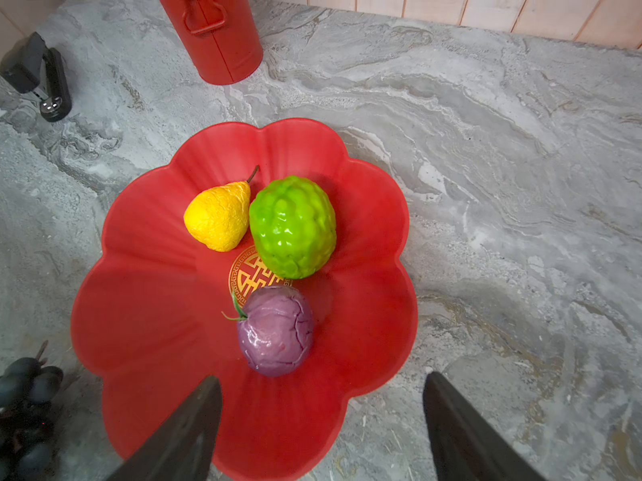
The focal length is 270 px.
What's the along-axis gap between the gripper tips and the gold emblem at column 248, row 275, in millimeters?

143mm

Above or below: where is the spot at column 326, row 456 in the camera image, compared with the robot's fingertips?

below

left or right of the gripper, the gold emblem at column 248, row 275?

left

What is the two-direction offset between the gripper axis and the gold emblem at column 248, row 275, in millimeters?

left by 61mm / down by 53mm

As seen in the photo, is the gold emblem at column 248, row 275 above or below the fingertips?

above

